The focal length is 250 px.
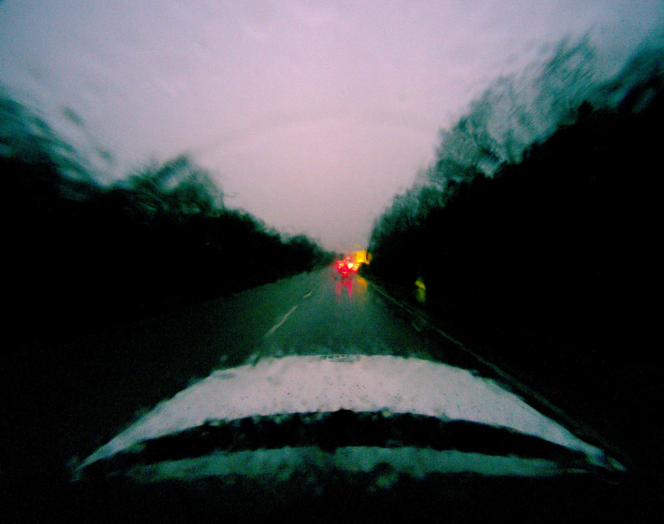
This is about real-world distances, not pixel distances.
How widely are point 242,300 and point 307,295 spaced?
2920mm

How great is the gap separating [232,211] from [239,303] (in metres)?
19.6

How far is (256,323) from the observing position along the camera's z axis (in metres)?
6.30

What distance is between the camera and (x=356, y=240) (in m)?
57.7

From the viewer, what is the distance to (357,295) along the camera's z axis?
57387 mm

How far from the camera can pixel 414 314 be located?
7.24 meters

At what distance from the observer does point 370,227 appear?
56810 mm

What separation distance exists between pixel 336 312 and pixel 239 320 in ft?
9.19

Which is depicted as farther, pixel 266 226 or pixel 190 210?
pixel 266 226

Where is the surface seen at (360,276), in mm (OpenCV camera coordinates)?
(5539, 3690, 57633)

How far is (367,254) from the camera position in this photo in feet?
189

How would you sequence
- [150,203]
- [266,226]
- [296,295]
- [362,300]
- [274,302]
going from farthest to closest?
[362,300], [266,226], [150,203], [296,295], [274,302]

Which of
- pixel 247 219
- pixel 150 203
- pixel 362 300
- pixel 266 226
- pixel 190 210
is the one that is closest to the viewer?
pixel 150 203

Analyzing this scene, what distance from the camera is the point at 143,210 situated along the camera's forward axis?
49.4 ft

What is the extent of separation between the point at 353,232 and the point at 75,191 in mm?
49443

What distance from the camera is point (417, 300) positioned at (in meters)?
9.13

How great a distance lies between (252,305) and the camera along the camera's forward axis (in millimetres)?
9184

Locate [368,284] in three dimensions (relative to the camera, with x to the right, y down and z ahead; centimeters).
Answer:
(735, 545, 5742)

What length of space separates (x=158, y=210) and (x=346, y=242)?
44894mm

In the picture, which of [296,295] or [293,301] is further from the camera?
[296,295]

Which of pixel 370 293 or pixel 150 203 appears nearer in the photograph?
pixel 150 203

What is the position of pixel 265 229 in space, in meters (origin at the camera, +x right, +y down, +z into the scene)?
(-9.69, -4.20, 33.84)

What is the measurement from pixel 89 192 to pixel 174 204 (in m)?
5.18
